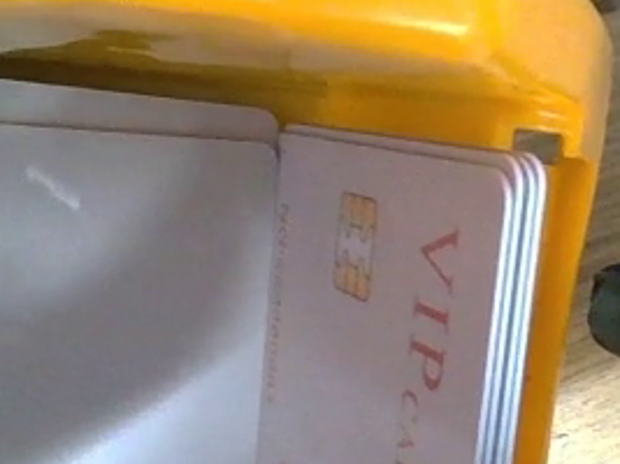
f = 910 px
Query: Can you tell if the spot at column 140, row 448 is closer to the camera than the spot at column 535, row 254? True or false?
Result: False
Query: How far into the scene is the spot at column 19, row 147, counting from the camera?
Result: 101 millimeters
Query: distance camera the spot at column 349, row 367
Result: 100 millimeters
